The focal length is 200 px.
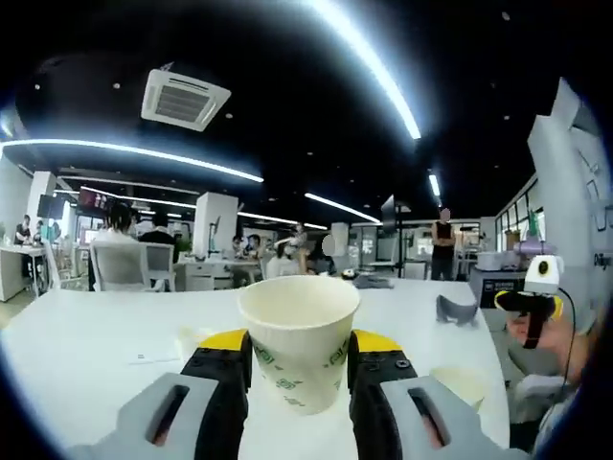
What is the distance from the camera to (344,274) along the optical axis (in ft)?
5.013

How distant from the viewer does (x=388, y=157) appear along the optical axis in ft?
10.394

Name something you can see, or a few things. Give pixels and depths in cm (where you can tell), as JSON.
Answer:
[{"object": "dark ceiling", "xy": [287, 86], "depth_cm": 181.4}, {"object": "air-conditioning vent", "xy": [184, 99], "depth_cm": 148.6}, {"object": "white table", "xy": [86, 335]}, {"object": "upright paper cup", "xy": [298, 335], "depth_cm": 8.3}]

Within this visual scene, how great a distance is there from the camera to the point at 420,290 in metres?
1.101

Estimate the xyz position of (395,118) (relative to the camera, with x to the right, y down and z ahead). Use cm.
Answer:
(120.8, -161.6, 215.0)

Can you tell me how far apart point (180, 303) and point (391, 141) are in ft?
10.681

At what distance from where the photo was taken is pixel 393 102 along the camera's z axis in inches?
64.50

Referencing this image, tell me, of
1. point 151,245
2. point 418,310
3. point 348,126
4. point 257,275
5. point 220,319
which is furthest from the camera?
point 257,275

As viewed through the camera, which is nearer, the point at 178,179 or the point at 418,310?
the point at 418,310

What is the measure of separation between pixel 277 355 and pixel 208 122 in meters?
2.655

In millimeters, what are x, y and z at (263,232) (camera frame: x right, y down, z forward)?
(-1185, -218, 5863)

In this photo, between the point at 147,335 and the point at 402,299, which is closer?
the point at 147,335

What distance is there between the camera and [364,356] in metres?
0.082

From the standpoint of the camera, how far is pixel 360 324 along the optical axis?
604 mm

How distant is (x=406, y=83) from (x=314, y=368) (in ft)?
8.202

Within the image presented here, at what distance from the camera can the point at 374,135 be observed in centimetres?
262.6

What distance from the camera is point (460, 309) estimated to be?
0.517 m

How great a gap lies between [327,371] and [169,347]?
0.438 meters
